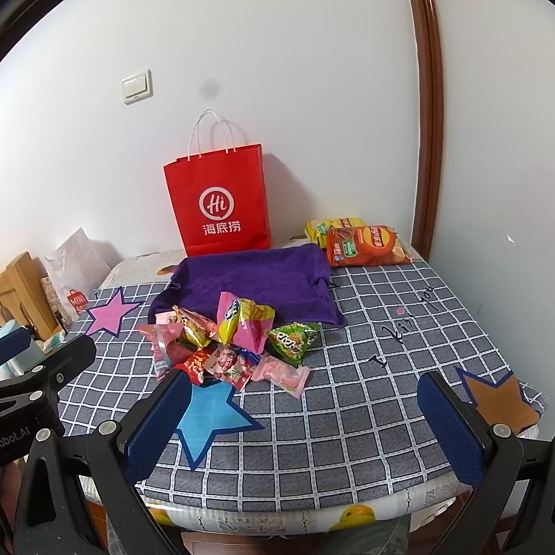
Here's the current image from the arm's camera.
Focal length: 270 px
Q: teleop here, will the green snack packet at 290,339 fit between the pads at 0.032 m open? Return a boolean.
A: False
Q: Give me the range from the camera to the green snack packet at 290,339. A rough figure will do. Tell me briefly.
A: The depth is 0.39 m.
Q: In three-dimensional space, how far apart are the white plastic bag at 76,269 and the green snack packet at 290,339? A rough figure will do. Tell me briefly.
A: Around 0.70 m, point to point.
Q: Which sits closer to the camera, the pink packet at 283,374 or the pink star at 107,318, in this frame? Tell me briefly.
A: It's the pink packet.
